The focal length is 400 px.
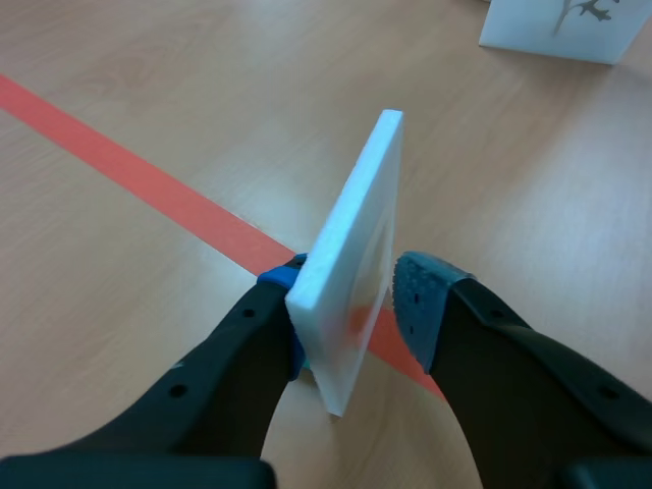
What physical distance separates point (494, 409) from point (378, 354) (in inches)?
2.61

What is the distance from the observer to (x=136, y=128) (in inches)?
8.93

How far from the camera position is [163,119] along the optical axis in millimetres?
230

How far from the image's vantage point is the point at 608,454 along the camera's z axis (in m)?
0.062

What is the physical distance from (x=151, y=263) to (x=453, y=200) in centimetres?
14.5

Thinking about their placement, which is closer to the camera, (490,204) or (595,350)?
(595,350)

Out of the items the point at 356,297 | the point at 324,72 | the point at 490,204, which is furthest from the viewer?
the point at 324,72

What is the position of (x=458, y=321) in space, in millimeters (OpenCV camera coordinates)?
(34, 18, 105)

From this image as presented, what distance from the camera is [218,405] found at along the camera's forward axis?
0.259ft

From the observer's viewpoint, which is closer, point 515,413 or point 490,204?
point 515,413

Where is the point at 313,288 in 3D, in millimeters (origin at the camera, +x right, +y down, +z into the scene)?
(-3, 8, 85)

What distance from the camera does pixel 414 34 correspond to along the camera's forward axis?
0.266 metres

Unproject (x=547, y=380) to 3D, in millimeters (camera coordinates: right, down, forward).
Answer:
(41, 24, 75)

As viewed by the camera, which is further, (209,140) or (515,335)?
(209,140)

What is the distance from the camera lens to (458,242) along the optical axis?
18.2 cm

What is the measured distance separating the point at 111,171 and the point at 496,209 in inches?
7.76

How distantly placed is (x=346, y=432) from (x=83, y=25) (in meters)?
0.323

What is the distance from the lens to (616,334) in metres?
0.157

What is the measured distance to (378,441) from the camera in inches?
5.52

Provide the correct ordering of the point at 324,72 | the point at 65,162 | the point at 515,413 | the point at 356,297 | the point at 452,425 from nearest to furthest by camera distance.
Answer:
the point at 515,413 < the point at 356,297 < the point at 452,425 < the point at 65,162 < the point at 324,72

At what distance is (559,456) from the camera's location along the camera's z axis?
0.071 meters

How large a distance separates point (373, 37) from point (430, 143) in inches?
4.04

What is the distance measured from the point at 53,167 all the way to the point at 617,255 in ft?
0.928
